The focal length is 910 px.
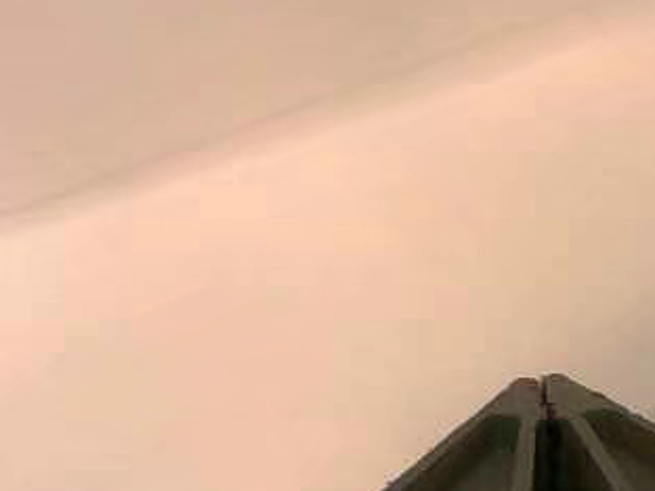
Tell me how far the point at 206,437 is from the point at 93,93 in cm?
20.7

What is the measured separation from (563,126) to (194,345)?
0.888ft

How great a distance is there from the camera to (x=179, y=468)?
0.48m

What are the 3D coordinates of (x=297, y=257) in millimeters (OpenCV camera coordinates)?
(-16, 7, 552)

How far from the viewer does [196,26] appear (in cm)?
53.9

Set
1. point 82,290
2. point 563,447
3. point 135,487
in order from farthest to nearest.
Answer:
point 82,290 > point 135,487 > point 563,447

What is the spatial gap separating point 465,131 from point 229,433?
0.25m

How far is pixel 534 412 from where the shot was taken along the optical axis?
0.384ft

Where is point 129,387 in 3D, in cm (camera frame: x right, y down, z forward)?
(-10.4, 7.7, 51.5)

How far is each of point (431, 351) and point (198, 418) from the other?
0.418ft

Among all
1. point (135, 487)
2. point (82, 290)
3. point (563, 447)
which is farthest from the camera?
point (82, 290)

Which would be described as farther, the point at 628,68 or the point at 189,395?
the point at 628,68

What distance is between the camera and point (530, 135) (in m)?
0.58

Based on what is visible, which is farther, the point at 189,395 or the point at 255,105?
the point at 255,105

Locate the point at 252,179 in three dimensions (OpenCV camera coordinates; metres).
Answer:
(-0.045, -0.042, 0.599)

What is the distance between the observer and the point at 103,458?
0.49m

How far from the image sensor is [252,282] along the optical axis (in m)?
0.55

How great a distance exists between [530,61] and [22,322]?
36.7cm

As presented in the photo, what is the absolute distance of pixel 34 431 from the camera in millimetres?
508

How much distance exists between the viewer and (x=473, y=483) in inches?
3.79

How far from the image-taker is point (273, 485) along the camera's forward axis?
0.46m

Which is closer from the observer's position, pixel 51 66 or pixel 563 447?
pixel 563 447

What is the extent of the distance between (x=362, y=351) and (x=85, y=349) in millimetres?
156
